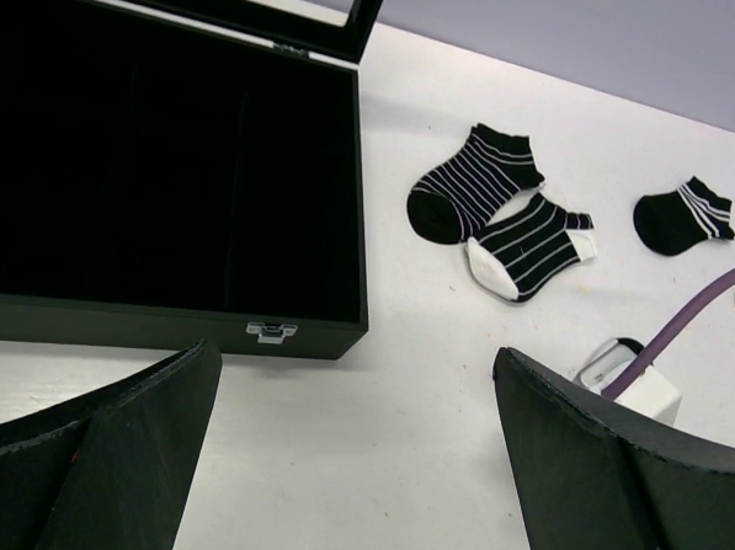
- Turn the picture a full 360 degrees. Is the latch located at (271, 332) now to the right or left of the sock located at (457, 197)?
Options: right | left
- left
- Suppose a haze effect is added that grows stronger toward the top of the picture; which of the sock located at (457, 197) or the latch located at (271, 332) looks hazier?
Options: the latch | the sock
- the sock
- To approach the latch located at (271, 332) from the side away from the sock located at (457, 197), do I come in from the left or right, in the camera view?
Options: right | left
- left
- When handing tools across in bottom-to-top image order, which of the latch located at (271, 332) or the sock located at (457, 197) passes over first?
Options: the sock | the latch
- the latch
